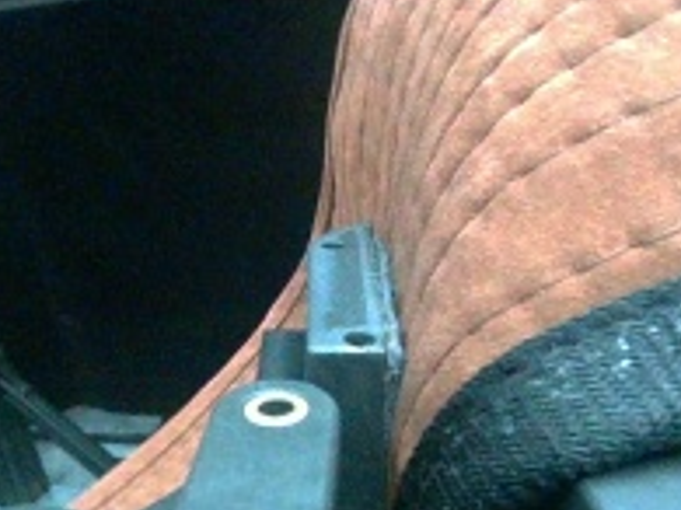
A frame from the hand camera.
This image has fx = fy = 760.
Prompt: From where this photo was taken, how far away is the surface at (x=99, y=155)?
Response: 134.7 cm.

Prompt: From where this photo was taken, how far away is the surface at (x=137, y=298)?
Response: 147.1 cm.

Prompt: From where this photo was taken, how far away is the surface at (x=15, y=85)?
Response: 131.1 cm.

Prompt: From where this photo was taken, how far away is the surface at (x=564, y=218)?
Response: 7.5 cm.

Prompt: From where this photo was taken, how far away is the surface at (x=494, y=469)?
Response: 7.1 cm.

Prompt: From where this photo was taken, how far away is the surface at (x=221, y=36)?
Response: 120.7 cm.

